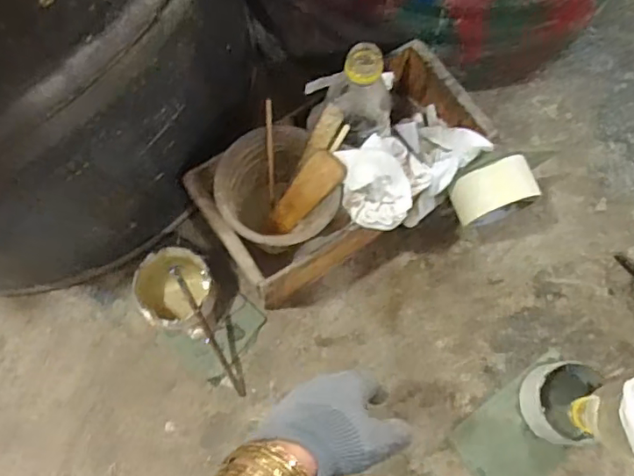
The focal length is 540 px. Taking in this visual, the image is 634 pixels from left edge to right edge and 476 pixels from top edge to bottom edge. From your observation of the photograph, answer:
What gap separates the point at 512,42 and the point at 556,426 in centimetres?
42.8

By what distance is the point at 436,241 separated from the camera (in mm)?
665

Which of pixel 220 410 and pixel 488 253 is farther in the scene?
pixel 488 253

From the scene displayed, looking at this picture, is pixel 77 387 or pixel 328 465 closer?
pixel 328 465

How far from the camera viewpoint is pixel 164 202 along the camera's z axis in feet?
1.95

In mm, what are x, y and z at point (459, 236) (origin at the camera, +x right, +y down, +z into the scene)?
(172, -2, 660)

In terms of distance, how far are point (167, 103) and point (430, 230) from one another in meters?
0.35

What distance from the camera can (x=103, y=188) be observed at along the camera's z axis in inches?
19.02

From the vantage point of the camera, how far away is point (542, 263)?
0.65 metres

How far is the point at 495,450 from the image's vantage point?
0.58 meters

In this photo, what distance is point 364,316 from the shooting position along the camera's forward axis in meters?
0.63

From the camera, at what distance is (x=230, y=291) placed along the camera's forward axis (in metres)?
0.62

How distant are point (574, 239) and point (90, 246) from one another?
554 millimetres

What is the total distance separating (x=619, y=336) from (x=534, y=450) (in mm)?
168

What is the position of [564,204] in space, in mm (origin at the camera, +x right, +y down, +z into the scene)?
(307, -42, 678)

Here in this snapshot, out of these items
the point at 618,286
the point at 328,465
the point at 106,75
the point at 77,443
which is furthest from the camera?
the point at 618,286

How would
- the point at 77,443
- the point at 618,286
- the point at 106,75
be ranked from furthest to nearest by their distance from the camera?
the point at 618,286 > the point at 77,443 > the point at 106,75

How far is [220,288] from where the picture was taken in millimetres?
625

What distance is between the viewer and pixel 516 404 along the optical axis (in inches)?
23.54

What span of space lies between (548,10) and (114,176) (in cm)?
48.3

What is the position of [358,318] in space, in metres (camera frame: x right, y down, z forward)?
(0.047, 0.092, 0.626)

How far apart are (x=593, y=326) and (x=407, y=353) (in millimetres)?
220

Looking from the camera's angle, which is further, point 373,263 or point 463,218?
point 373,263
